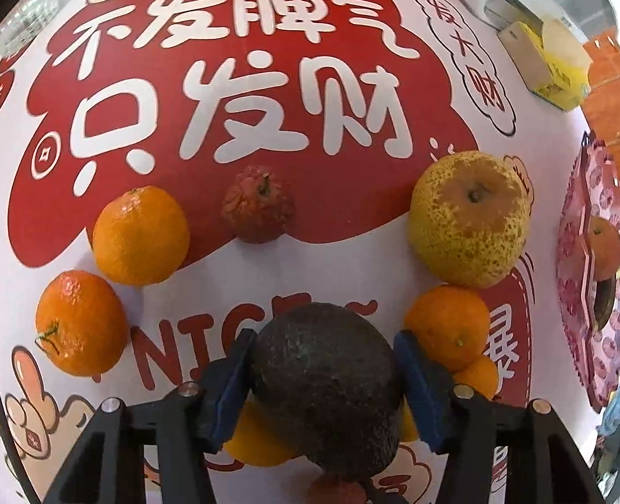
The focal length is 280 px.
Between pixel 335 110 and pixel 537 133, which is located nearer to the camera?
pixel 335 110

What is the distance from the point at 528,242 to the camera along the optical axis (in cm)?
18.5

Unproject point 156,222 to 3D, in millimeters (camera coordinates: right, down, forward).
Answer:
(-54, -11, 89)

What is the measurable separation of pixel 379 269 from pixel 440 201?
1.92 inches

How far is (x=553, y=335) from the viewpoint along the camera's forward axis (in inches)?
7.48

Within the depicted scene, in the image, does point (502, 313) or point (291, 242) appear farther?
point (502, 313)

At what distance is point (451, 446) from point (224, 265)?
4.47 inches

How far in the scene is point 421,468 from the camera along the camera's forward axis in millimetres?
140

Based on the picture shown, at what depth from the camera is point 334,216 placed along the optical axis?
0.463ft

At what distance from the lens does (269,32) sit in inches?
5.67

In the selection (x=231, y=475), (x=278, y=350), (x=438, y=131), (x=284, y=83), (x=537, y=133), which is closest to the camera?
(x=278, y=350)

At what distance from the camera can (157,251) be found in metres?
0.09

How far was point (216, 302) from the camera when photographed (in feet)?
0.40

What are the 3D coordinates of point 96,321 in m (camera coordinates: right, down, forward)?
(-0.081, 0.025, 0.081)

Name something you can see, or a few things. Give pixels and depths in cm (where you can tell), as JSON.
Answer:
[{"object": "glass", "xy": [32, 14]}, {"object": "yellow box", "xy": [548, 65]}, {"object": "dark avocado", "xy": [329, 389], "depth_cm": 7.9}, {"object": "pink fruit tray", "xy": [599, 275]}, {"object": "speckled yellow pear", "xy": [468, 220], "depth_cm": 10.6}]

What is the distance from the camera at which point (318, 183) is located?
14.1 centimetres

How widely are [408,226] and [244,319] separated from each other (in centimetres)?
9.4

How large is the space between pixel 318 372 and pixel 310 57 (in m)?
0.17
